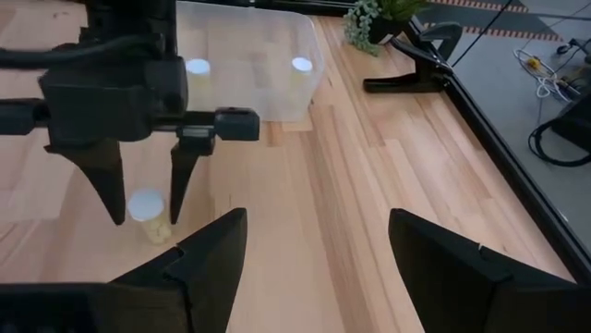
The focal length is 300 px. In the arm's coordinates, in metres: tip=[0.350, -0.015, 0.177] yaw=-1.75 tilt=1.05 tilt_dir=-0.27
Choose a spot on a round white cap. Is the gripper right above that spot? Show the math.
Round white cap: pixel (198, 65)
Going straight down, the gripper lands at: (273, 329)
Offset right in the picture ≈ -0.105 m
Offset up in the picture ≈ 0.254 m
Picture right, in the arm's axes = (cos(yaw), sin(yaw)) = (cos(-1.75), sin(-1.75)) = (-0.178, -0.984)
Picture up, in the arm's axes = (-sin(yaw), cos(yaw)) = (0.984, -0.178)
Move = offset right × picture right + offset up × picture up = -0.105 × (-0.178, -0.984) + 0.254 × (0.984, -0.178) = (0.269, 0.058) m
New position = tip + move = (0.350, -0.015) + (0.269, 0.058) = (0.619, 0.043) m
Distance to move = √(0.269² + 0.058²) = 0.275 m
Lined up (within 0.02 m)? 0.275 ≥ 0.02, so no
